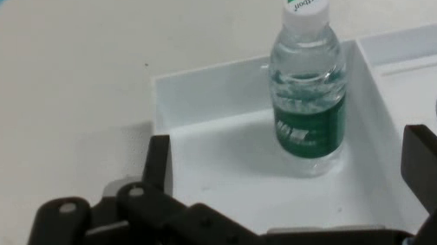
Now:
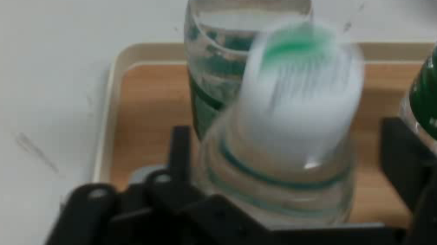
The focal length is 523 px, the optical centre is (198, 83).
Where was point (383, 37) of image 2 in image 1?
out of view
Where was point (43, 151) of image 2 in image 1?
out of view
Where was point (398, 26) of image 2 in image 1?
out of view
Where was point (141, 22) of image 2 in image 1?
out of view
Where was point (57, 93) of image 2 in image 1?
out of view
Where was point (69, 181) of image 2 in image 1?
out of view
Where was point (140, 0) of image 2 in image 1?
out of view
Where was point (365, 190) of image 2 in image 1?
out of view
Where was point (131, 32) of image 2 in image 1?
out of view
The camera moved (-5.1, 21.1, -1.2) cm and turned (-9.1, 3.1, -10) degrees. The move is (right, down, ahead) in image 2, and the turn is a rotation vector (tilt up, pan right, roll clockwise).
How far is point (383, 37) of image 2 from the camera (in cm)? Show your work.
Match in image 1: out of view, so can't triangulate
Estimated depth ≈ 37.4 cm
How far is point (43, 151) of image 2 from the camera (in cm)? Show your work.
Match in image 1: out of view, so can't triangulate
Estimated depth ≈ 32.8 cm
